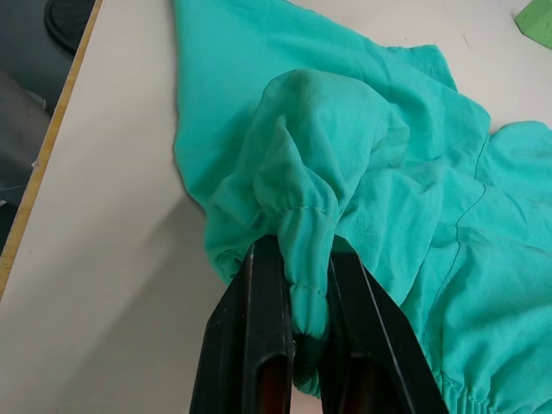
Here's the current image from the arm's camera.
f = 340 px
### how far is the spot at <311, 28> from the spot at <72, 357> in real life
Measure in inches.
9.5 in

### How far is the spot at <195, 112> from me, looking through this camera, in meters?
0.181 m

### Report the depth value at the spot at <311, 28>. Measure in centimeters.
24.0 cm

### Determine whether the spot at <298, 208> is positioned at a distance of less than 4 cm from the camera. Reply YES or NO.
NO

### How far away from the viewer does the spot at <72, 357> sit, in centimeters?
12.8 cm

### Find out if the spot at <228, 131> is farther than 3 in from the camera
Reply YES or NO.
YES

